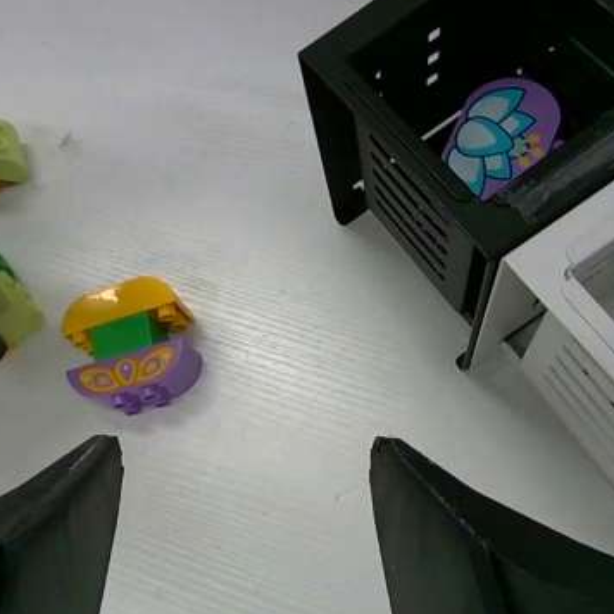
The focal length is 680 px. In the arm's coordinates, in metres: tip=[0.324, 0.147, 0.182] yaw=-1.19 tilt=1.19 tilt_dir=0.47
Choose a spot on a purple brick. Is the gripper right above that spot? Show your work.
Purple brick: at (504, 135)
Spot straight below the gripper: (335, 522)
Error right in the image ≈ 0.083 m
Error up in the image ≈ 0.143 m
Image right, in the arm's axes = (cos(yaw), sin(yaw)) = (cos(-1.19), sin(-1.19)) = (0.372, -0.928)
Image up, in the arm's axes = (-sin(yaw), cos(yaw)) = (0.928, 0.372)
Move = error right × image right + error up × image up = 0.083 × (0.372, -0.928) + 0.143 × (0.928, 0.372) = (0.164, -0.024) m
Goal = tip + move = (0.324, 0.147) + (0.164, -0.024) = (0.488, 0.123) m
Length of the move = √(0.164² + (-0.024)²) = 0.166 m
Lined up (within 0.02 m)? 0.166 ≥ 0.02, so no
